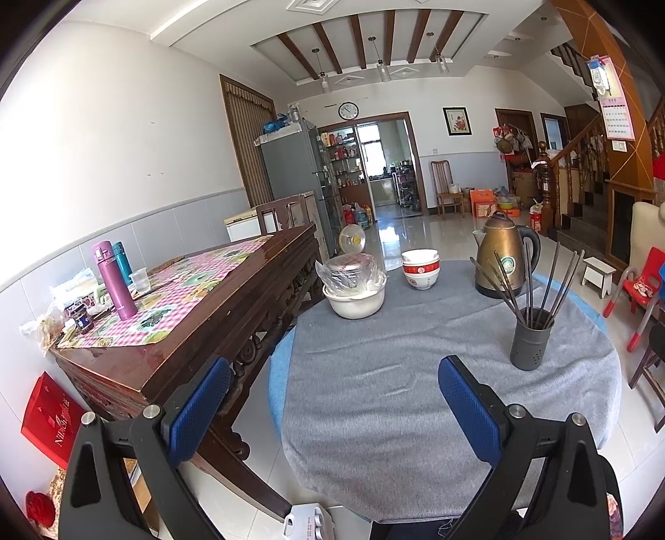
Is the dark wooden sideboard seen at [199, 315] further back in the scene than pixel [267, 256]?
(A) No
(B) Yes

A

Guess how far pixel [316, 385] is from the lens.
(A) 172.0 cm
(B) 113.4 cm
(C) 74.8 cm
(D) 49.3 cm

D

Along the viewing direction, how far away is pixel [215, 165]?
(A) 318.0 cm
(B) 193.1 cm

B

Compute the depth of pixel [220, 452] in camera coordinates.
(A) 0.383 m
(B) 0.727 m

A

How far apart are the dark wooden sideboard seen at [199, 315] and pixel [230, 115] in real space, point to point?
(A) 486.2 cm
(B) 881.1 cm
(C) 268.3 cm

C

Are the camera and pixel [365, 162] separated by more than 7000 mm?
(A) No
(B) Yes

A

